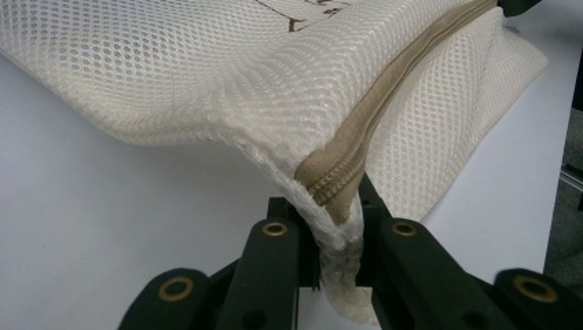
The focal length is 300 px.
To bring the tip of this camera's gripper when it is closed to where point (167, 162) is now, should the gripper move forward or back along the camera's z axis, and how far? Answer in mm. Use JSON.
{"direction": "forward", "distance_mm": 28}

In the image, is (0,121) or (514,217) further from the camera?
(514,217)

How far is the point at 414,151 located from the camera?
0.453ft

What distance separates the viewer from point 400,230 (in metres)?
0.071

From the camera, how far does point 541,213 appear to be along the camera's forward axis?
178 millimetres

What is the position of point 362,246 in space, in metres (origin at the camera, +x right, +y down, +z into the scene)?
(0.018, 0.021, 0.077)

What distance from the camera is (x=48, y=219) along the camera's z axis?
0.121 meters

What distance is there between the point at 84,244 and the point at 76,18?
0.318ft

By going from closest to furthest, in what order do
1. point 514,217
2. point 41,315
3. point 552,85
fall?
1. point 41,315
2. point 514,217
3. point 552,85

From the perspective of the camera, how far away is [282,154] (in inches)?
2.97

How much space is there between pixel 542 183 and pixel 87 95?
10.07 inches

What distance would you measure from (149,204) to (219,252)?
0.038 m

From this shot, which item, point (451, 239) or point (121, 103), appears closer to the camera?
point (121, 103)

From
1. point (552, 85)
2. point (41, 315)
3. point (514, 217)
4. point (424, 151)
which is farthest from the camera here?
point (552, 85)

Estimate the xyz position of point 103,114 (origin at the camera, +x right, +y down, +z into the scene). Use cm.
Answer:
(-6.9, -1.9, 10.9)

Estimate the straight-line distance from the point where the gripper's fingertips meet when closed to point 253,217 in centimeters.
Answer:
3.6

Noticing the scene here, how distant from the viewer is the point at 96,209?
0.416 feet

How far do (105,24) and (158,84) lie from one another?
38 mm

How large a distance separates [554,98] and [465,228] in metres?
0.171

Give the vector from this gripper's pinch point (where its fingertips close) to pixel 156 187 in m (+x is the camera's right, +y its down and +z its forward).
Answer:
(-0.072, 0.003, 0.022)

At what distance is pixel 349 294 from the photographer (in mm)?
84

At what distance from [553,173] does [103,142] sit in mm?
273

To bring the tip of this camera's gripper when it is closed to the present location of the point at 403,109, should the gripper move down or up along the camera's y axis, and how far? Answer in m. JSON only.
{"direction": "up", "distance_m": 0.035}

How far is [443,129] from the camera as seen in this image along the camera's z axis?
0.509 ft

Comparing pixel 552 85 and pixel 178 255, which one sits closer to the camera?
pixel 178 255

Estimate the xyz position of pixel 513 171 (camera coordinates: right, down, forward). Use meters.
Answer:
(0.145, 0.004, 0.193)

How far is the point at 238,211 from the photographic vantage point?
0.135m
